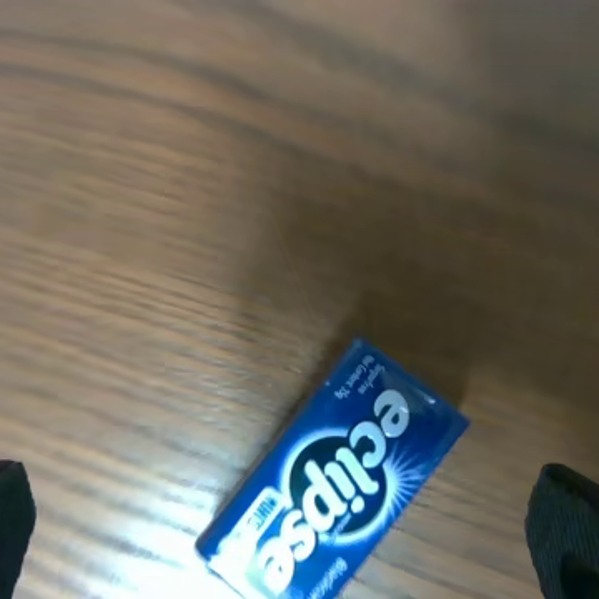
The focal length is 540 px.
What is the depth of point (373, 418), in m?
0.149
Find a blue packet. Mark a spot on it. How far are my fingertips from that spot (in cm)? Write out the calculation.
Where the fingertips would meet: at (269, 492), depth ≈ 9.5 cm
Blue packet: at (306, 518), depth ≈ 14.9 cm
Ahead = object depth − fingertip depth = 14.9 − 9.5 = 5.4 cm
Right of the fingertips ≈ 1.0 cm
Down from the fingertips ≈ 2.6 cm
Straight-line distance = √(ahead² + right² + down²) = √(5.4² + 1.0² + 2.6²) = 6.1 cm
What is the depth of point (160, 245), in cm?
18.6
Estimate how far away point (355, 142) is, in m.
0.180
